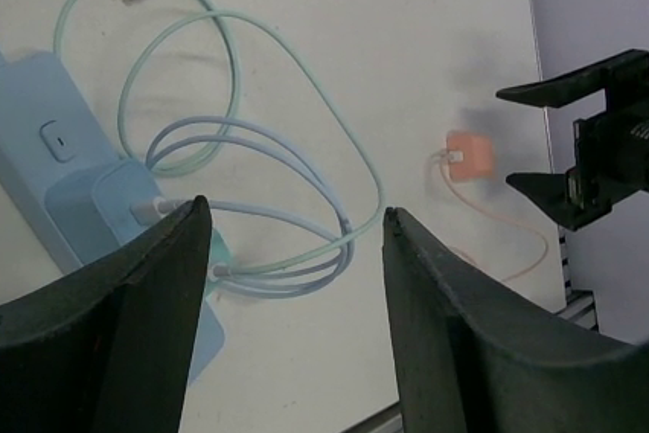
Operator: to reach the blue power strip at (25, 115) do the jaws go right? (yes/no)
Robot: no
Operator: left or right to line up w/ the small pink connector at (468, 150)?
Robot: right
